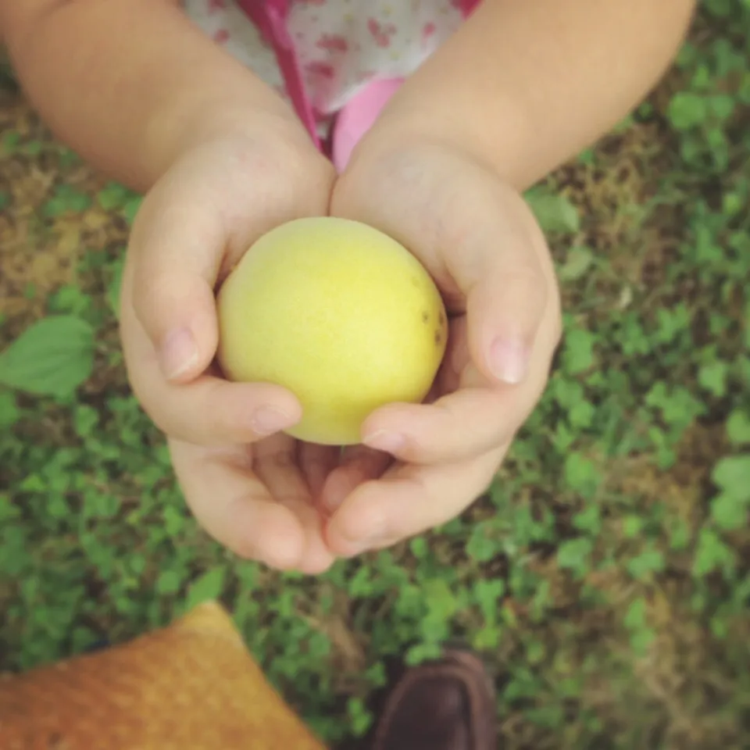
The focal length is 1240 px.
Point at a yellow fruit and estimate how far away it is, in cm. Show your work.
Position in the image: (333, 323)
Endpoints: (228, 276), (436, 372)
Apparent size = sqrt((436 - 228)**2 + (372 - 276)**2) = 229 px
Real size ~ 5.0 cm
Depth = focal length * real size / apparent size = 1240 * 5.0 / 229 = 27.1 cm
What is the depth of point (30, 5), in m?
0.370
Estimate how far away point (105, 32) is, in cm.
35.6
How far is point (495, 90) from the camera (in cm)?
34.3
